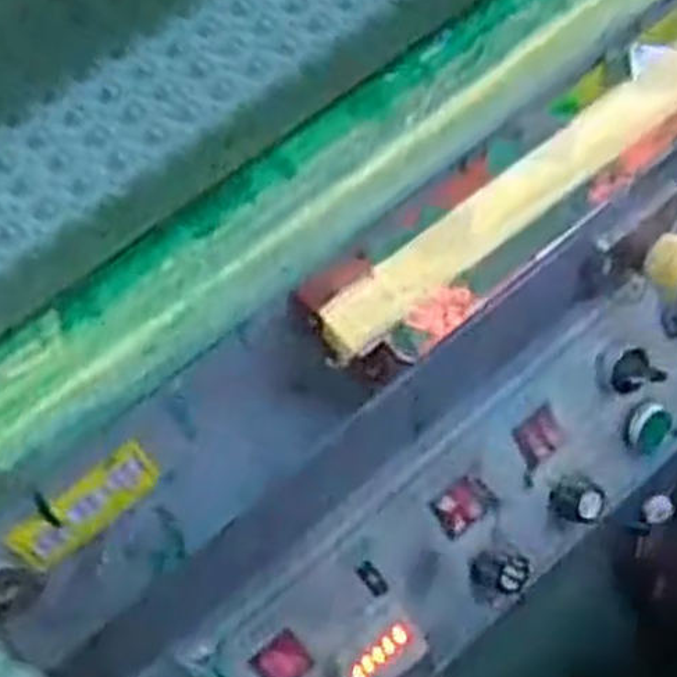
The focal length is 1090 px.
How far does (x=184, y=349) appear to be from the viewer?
0.436 meters

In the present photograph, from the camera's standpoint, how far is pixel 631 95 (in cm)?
46.4

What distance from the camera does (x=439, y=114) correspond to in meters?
0.472

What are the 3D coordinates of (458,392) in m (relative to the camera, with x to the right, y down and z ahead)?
(0.061, 0.028, 0.548)

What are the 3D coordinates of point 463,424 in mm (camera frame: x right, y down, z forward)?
(64, 44, 556)

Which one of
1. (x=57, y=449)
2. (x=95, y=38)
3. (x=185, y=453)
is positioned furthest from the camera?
(x=95, y=38)

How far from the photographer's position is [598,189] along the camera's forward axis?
452 millimetres

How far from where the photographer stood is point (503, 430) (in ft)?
1.866

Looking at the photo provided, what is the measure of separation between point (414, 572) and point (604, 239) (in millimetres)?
196

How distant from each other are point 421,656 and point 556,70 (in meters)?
0.307

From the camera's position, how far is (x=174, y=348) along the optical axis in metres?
0.436

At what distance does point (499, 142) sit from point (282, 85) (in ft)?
0.329

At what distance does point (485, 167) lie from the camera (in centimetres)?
46.6

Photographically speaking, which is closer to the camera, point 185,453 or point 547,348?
point 185,453

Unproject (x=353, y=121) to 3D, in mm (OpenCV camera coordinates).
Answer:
(7, -93, 477)

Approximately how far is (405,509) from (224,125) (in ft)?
0.681

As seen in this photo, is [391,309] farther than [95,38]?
No

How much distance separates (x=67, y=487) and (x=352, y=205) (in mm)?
161

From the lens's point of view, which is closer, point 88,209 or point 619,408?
point 88,209

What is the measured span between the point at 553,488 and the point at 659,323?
4.27 inches

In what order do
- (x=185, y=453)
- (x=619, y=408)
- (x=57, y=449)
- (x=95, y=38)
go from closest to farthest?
(x=57, y=449) → (x=185, y=453) → (x=95, y=38) → (x=619, y=408)

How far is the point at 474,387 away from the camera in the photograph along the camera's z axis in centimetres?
55.2

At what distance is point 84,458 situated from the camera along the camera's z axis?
0.436m
